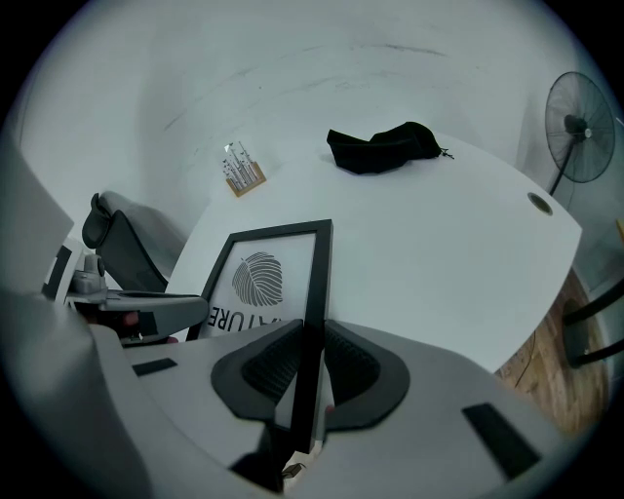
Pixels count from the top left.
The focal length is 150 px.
From the lens, point (x=402, y=233) is about 173 millimeters away.
Looking through the camera, point (x=274, y=189) is about 359 millimeters away.
The range from the camera to point (x=407, y=257) is 153 millimeters.
Checking point (x=329, y=212) against point (x=335, y=262), the one with less depth is point (x=335, y=262).
Taking depth into account, point (x=407, y=257) and point (x=274, y=189) are 333 millimeters apart.
Weighing point (x=259, y=193) against point (x=262, y=244) for camera distance, the nearer is point (x=262, y=244).
Going straight from point (x=329, y=212) to point (x=262, y=244) covers 126 millimeters.
